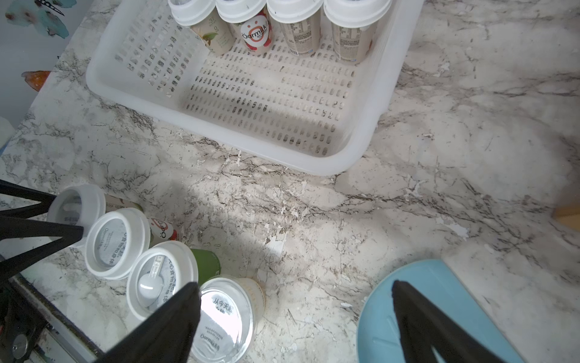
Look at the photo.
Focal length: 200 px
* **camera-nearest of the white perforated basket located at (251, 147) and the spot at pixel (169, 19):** the white perforated basket located at (251, 147)
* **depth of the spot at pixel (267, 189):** 276 mm
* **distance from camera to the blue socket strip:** can't see any blue socket strip
